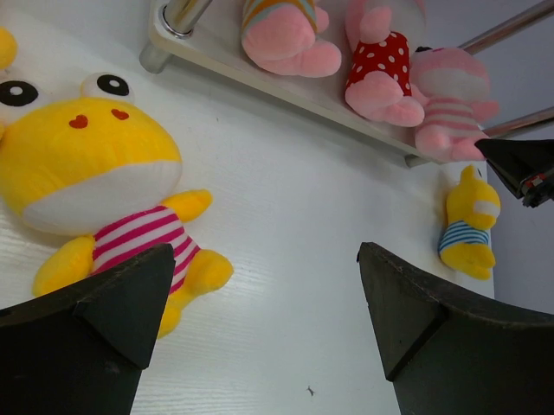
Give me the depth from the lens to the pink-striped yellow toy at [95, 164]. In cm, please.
20.8

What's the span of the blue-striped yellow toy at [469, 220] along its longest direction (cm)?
20.0

